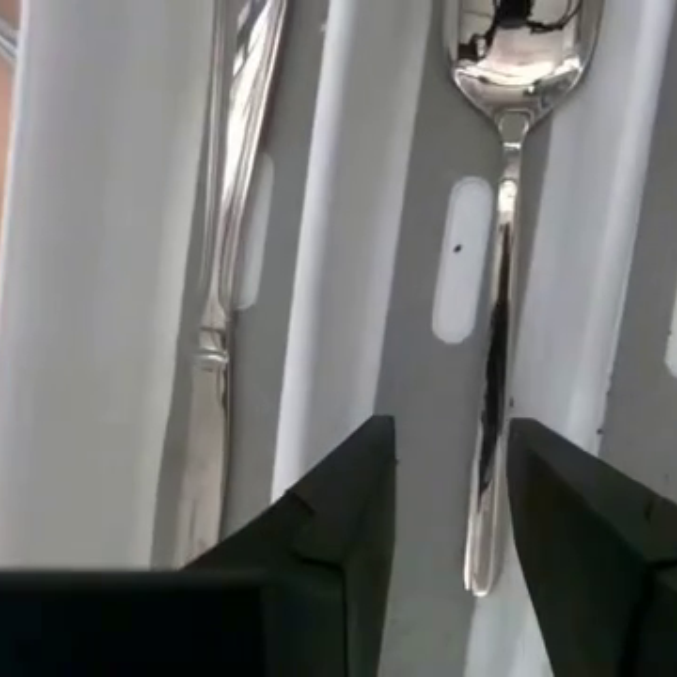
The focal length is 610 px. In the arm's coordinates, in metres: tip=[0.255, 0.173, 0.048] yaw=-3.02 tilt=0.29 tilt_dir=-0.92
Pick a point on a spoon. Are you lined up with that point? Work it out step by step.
Spoon: pixel (501, 226)
Going straight down, the gripper lands at: (468, 384)
Gap right in the image ≈ 0.008 m
Gap up in the image ≈ 0.041 m
Image right, in the arm's axes = (cos(yaw), sin(yaw)) = (cos(-3.02), sin(-3.02)) = (-0.993, -0.121)
Image up, in the arm's axes = (-sin(yaw), cos(yaw)) = (0.121, -0.993)
Move = gap right · image right + gap up · image up = 0.008 · (-0.993, -0.121) + 0.041 · (0.121, -0.993) = (-0.003, -0.042) m
New position = tip + move = (0.255, 0.173) + (-0.003, -0.042) = (0.252, 0.131) m
Length of the move = √((-0.003)² + (-0.042)²) = 0.042 m
Lined up (within 0.02 m)? 0.042 ≥ 0.02, so no
